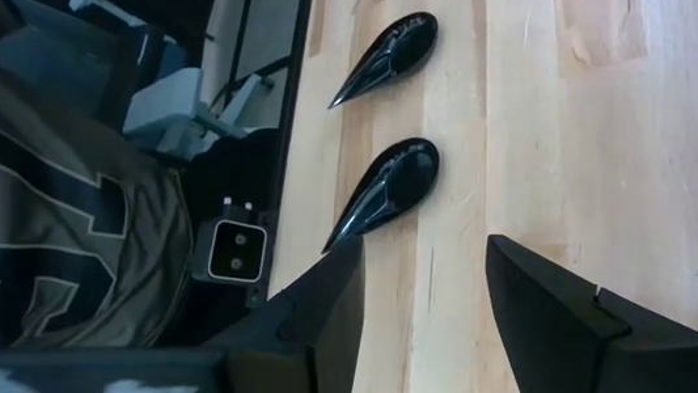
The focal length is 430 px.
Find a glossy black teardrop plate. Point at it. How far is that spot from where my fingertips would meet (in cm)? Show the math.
Where the fingertips would meet: at (436, 258), depth ≈ 10.9 cm
Glossy black teardrop plate: at (394, 186), depth ≈ 26.9 cm
Forward = object depth - fingertip depth = 26.9 - 10.9 = 16.0 cm
Right of the fingertips ≈ -1.0 cm
Down from the fingertips ≈ -1.8 cm
Total distance = sqrt(forward^2 + right^2 + down^2) = sqrt(16.0^2 + (-1.0)^2 + (-1.8)^2) = 16.1 cm
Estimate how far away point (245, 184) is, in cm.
70.9
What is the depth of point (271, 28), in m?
2.180
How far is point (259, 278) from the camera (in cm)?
33.0
